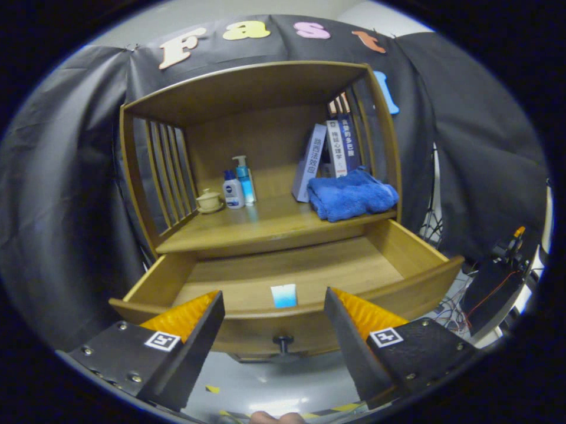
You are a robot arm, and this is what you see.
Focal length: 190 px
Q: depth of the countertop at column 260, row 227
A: Looking through the camera, the countertop at column 260, row 227 is about 40.3 centimeters away.
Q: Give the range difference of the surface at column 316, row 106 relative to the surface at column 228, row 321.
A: Measured from the camera, the surface at column 316, row 106 sits behind the surface at column 228, row 321 by 43.4 centimeters.
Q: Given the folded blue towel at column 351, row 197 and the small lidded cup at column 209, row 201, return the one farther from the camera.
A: For the folded blue towel at column 351, row 197 versus the small lidded cup at column 209, row 201, the deeper object is the small lidded cup.
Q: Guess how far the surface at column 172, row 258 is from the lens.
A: Measured from the camera, the surface at column 172, row 258 is 38.0 centimeters away.
